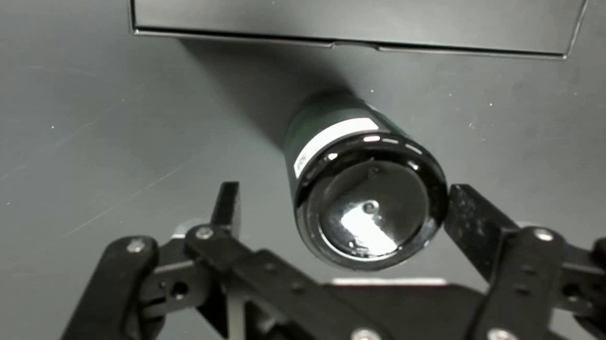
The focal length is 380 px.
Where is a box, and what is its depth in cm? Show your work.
Pixel: (350, 6)
Endpoints: (130, 11), (584, 11)
Size in the image = 584 − 130 = 454 px
Actual size ≈ 19.9 cm
Depth = focal length × actual size ÷ size in the image = 380 × 19.9 ÷ 454 = 16.7 cm
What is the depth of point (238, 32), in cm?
16.8
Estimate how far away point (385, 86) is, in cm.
25.6
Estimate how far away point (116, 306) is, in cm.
8.4
